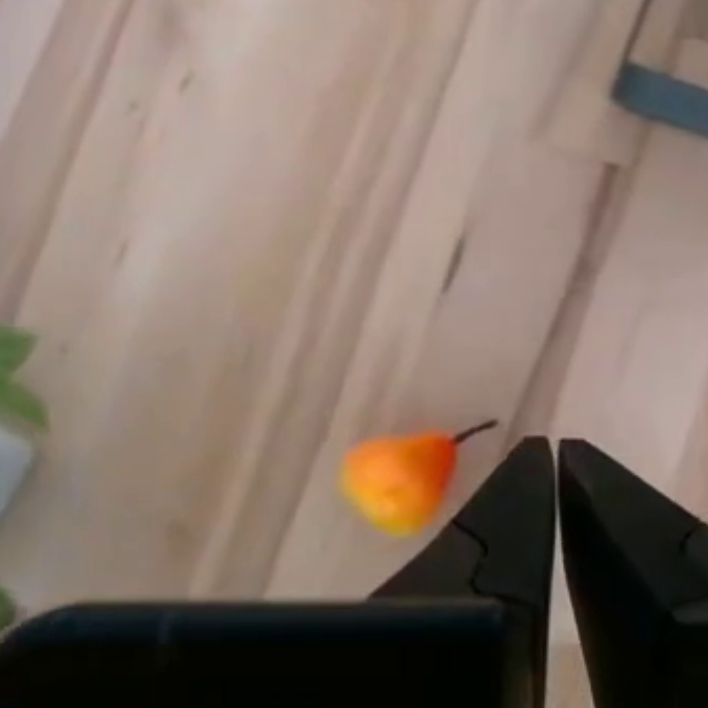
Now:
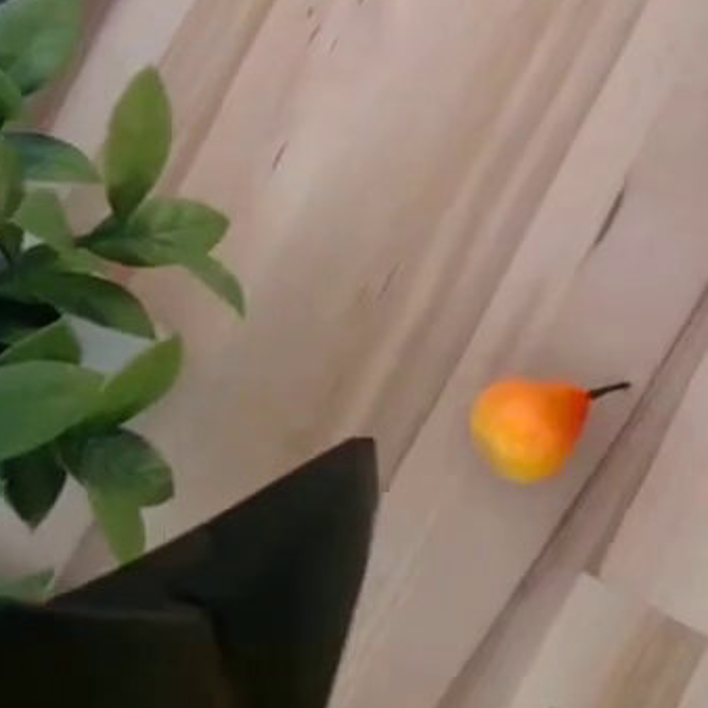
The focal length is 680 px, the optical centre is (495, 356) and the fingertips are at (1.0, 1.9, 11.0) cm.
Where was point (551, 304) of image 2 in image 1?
[411, 355]
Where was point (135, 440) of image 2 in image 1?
out of view
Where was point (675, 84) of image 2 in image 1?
[497, 131]
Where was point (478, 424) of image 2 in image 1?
[346, 487]
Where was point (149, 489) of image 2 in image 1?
out of view
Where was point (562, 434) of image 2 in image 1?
[430, 483]
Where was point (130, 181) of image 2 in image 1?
out of view
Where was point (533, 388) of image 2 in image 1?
[394, 444]
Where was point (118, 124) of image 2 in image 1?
out of view
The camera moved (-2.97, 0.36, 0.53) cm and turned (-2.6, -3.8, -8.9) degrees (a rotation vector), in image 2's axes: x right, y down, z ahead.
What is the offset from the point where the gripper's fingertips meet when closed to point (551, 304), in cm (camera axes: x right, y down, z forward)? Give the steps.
Same point in image 1: (411, 355)
Lens distortion: small
Without the rotation = (411, 355) rotated by (2.6, 3.8, 8.9) degrees = (460, 315)
Disparity in x = 460 - 551 = -91 px
Pixels from centre = 460 - 495 = -35 px
Depth = (focal length * move right - pixels from centre * move ahead) / disparity = (680 * (-2.97) - (-35) * 0.53) / (-91) = (-2019.6 - (-18.55)) / (-91) = -2001.05 / (-91) = 22.0 cm
Right of the camera = (x - centre x) * depth / focal length = (551 - 495) * 22.0 / 680 = 1.8 cm
Down from the camera = (y - centre y) * depth / focal length = (304 - 356) * 22.0 / 680 = -1.7 cm
From the fingertips = (right, down, depth) - fingertips = (1.8, -1.7, 22.0) - (1.0, 1.9, 11.0) = (0.8, -3.6, 11.0) cm
Would closing now pinch that exact spot? no
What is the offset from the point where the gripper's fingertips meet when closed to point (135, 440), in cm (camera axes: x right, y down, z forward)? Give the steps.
Same point in image 1: out of view, so can't triangulate
Estimated depth ~ 13.8 cm
Right of the camera = (x - centre x) * depth / focal length = (135 - 495) * 13.8 / 680 = -7.3 cm
Down from the camera = (y - centre y) * depth / focal length = (440 - 356) * 13.8 / 680 = 1.7 cm
From the fingertips = (right, down, depth) - fingertips = (-7.3, 1.7, 13.8) - (1.0, 1.9, 11.0) = (-8.3, -0.2, 2.8) cm
Would closing now pinch that exact spot? no
